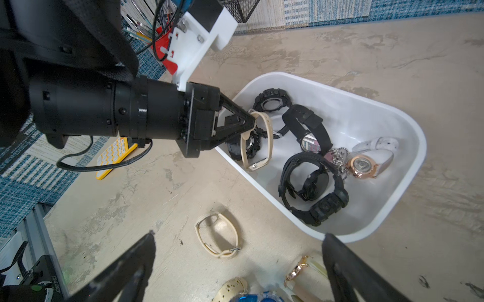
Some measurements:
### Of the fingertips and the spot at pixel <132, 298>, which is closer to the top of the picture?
the fingertips

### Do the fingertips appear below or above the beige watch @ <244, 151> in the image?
below

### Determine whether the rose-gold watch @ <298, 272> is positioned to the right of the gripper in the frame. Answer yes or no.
yes

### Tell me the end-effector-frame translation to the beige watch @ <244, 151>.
right by 0.6 cm; down by 3.1 cm; forward by 17.0 cm

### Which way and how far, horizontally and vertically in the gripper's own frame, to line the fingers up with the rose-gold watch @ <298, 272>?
right by 6.9 cm; down by 12.1 cm

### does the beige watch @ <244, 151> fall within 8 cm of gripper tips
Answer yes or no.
no

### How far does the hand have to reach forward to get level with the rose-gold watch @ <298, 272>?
5.6 cm

